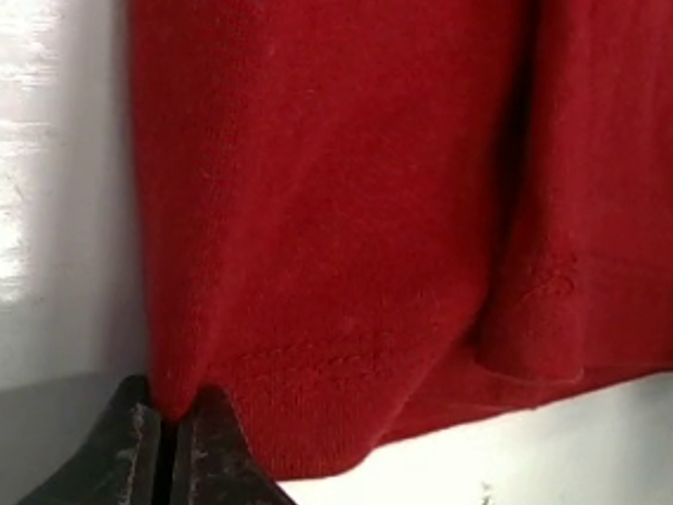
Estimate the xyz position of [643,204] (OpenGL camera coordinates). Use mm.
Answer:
(72, 11, -230)

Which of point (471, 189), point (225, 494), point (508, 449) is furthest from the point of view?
point (508, 449)

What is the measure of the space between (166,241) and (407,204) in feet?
0.179

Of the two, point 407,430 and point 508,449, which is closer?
point 407,430

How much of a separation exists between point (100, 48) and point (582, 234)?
10.9 centimetres

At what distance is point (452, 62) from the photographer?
174 mm

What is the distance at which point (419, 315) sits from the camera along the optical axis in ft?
0.571

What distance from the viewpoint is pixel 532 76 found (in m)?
0.187

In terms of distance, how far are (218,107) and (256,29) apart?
1.2cm

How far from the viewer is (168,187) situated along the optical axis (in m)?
0.132

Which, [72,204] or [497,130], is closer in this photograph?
[72,204]

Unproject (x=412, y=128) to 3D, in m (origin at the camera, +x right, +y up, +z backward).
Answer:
(0.013, 0.022, -0.170)

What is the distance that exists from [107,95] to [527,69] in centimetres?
9.3

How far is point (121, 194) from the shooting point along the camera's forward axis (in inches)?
5.27

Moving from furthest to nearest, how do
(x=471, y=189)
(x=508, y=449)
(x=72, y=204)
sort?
(x=508, y=449), (x=471, y=189), (x=72, y=204)

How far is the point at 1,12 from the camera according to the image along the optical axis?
11.5cm

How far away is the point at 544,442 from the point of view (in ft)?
0.781

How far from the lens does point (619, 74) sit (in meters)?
0.206

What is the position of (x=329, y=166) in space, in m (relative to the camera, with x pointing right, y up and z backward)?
(-0.002, 0.014, -0.158)

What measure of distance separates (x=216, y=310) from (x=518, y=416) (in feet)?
0.372

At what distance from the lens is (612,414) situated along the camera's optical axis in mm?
260

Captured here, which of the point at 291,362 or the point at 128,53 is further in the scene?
the point at 291,362

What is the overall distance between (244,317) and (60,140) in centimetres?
4.2
